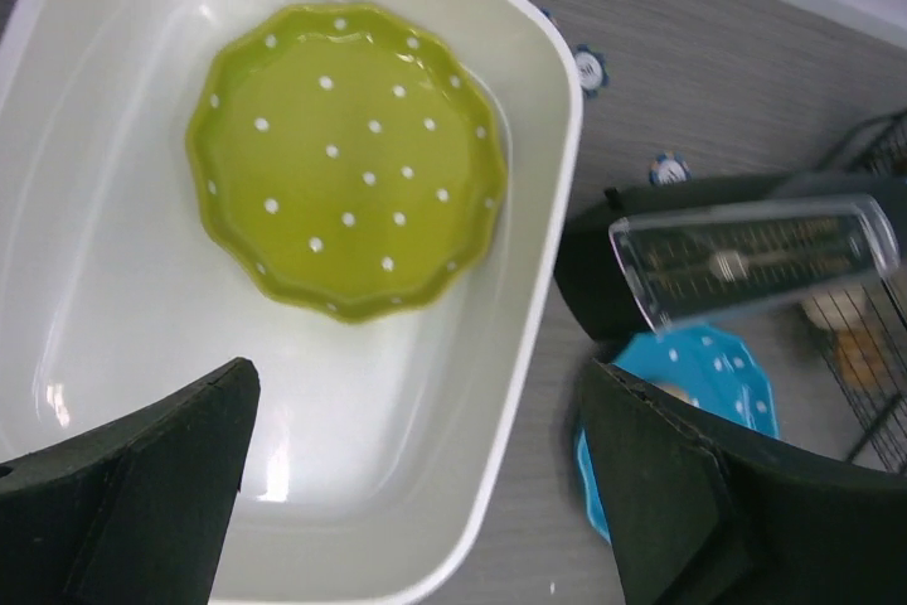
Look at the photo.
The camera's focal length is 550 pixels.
Taking the green dotted plate at (347, 158) as reference, does the white tub at (79, 251) lie to the right or left of it in the picture? Format: JSON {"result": "left"}
Which way, up or down in the image, would the green dotted plate at (347, 158) have to slide to end up at the white tub at (79, 251)? Format: JSON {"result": "down"}
Does forward motion of 7 inches put the gripper's fingertips on the far side of the point level with the white tub at (79, 251)? Format: JSON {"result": true}
